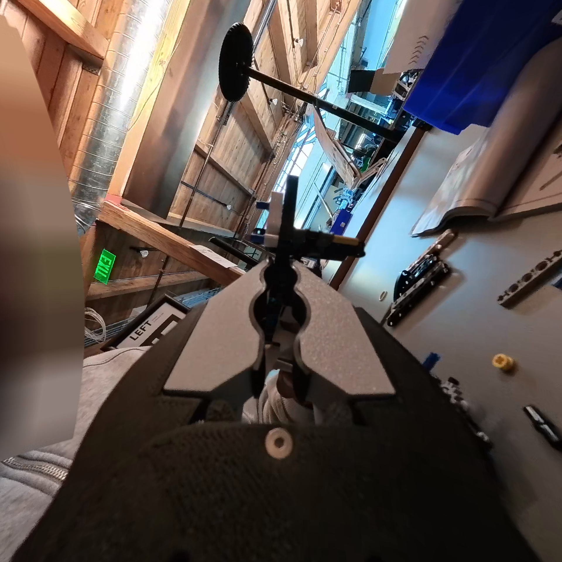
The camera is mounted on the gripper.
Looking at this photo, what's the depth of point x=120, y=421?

5.7 cm.

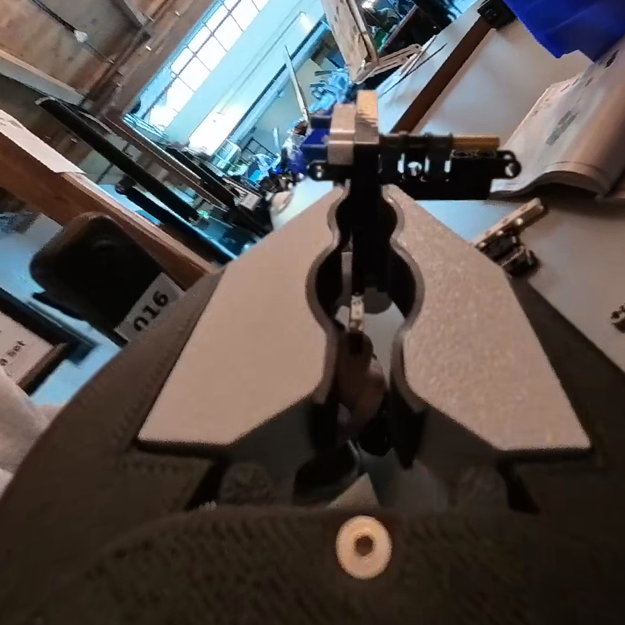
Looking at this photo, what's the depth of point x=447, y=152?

13.4 cm.

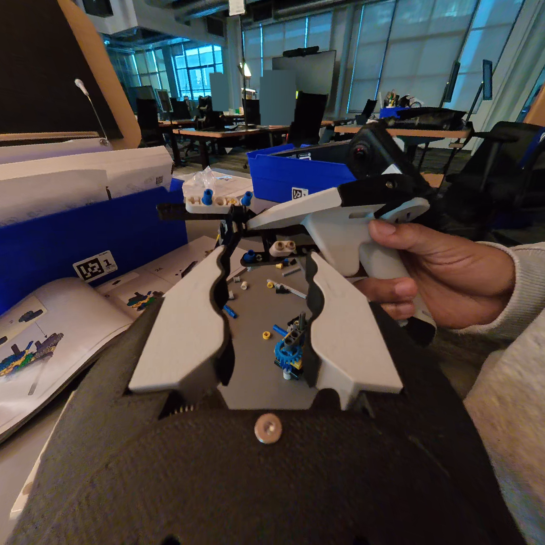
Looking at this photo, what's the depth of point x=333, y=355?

7.0 cm.

